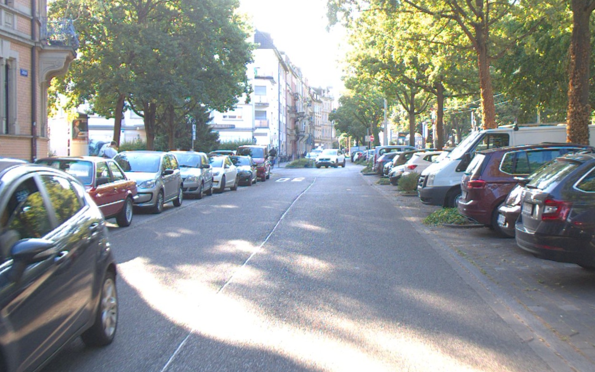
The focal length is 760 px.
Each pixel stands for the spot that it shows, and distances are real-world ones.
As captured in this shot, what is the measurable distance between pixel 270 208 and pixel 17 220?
49.6ft

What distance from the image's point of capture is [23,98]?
2432cm

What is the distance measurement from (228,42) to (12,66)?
74.3 feet

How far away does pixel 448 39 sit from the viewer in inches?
1186

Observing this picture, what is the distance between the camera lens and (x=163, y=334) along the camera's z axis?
6515 mm

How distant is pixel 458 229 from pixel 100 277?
32.7 feet

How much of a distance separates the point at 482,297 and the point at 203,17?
33.2 meters

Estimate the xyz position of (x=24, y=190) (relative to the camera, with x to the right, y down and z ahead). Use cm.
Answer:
(-171, 3, 493)

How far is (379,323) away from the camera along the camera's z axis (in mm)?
6809

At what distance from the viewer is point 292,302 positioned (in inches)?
308

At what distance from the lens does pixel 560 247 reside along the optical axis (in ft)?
27.0

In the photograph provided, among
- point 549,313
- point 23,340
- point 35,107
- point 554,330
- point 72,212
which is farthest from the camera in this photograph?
point 35,107

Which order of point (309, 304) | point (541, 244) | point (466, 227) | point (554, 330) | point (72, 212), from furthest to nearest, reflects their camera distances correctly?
point (466, 227)
point (541, 244)
point (309, 304)
point (554, 330)
point (72, 212)

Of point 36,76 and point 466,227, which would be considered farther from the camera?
point 36,76

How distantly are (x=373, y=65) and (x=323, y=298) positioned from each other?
27405mm

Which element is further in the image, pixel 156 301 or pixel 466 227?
pixel 466 227

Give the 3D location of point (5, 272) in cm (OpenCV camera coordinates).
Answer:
(-166, 47, 450)

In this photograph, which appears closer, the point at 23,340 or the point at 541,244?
the point at 23,340

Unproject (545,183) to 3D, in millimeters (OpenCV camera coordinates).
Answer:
(2845, -19, 8626)

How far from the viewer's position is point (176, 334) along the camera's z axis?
662 cm

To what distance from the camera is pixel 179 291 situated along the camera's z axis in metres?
8.65

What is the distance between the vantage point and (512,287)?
861cm

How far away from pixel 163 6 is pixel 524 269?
1486 inches
